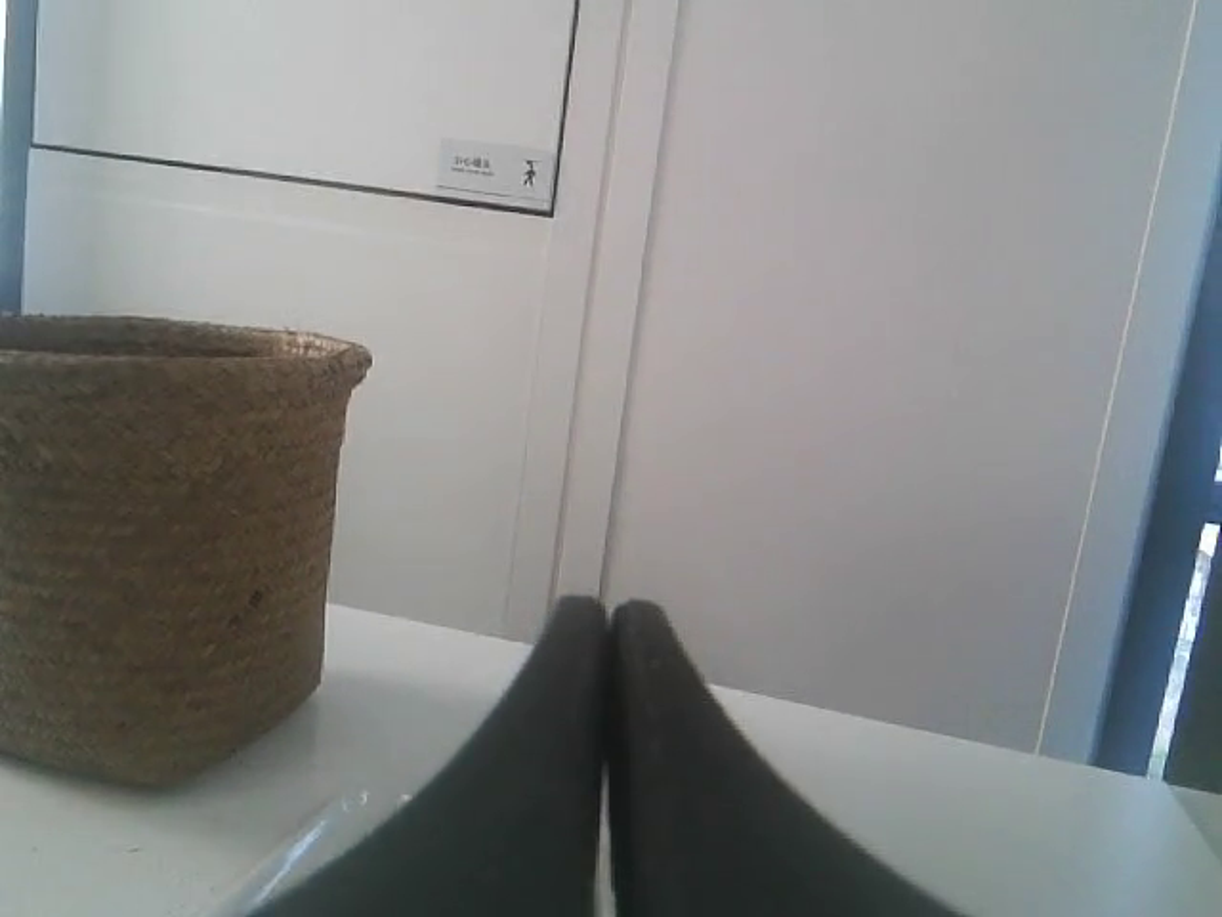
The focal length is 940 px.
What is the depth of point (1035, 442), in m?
0.933
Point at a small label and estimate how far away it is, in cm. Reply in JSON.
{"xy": [499, 170], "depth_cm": 112.3}
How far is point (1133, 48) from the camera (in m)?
0.871
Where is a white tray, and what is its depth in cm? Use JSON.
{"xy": [289, 862], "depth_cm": 49.5}
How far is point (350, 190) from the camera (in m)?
1.184
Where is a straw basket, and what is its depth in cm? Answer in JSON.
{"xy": [155, 537], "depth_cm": 48.4}
